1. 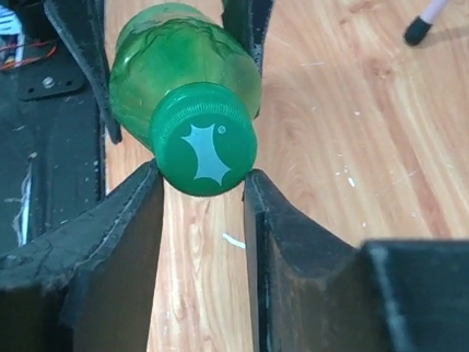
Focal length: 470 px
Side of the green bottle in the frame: left.
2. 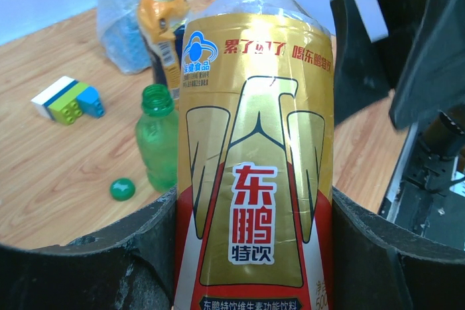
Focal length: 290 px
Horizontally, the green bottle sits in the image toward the left.
